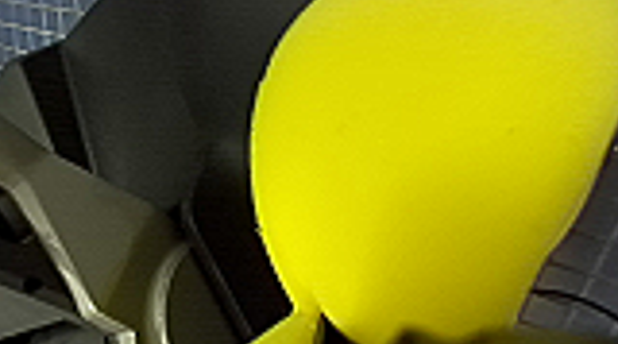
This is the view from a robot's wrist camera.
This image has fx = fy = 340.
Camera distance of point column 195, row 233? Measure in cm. 22.1 cm or so.
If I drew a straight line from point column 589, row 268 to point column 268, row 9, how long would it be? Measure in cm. Somewhere around 53.6 cm.
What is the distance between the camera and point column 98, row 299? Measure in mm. The camera is 181 mm from point column 98, row 299.
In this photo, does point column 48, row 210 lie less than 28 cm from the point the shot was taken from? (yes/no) yes
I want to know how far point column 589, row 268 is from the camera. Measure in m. Its depth is about 0.468 m.
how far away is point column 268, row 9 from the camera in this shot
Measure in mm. Its depth is about 236 mm.
